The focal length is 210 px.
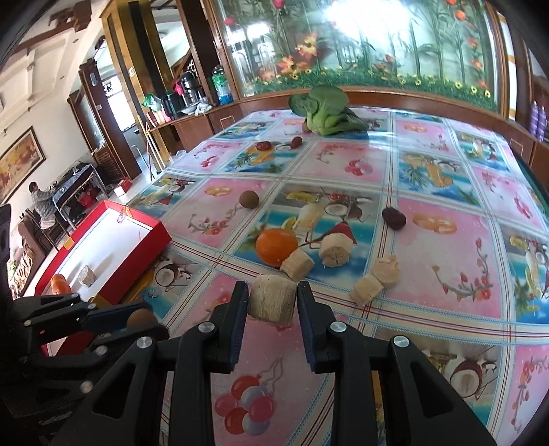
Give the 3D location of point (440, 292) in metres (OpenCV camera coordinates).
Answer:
(0.133, 0.047, 0.123)

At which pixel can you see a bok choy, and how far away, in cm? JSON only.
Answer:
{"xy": [323, 111], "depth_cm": 34.2}

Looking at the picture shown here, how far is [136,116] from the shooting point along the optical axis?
1616mm

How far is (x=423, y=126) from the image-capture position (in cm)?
32.5

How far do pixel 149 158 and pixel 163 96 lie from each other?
0.68 metres

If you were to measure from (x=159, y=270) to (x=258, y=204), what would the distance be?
0.464 feet

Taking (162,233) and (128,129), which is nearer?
(162,233)

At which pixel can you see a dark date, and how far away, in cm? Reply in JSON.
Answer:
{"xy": [394, 217], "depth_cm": 17.3}

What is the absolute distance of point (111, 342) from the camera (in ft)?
0.27

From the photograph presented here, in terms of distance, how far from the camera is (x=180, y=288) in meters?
0.19

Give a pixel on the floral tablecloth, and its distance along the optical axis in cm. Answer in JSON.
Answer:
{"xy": [446, 274], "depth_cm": 13.1}

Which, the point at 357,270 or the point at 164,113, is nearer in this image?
the point at 357,270

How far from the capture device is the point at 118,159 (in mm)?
2646

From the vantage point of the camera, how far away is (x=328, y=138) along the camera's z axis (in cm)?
36.1

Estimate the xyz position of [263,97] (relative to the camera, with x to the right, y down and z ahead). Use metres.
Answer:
(-0.059, -0.863, 1.160)

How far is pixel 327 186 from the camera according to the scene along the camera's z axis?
251 mm

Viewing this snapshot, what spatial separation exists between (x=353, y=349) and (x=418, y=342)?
0.09m

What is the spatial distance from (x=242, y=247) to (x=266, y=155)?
21.5 centimetres

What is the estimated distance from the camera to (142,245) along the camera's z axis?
198 mm

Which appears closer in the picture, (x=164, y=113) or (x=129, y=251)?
(x=129, y=251)
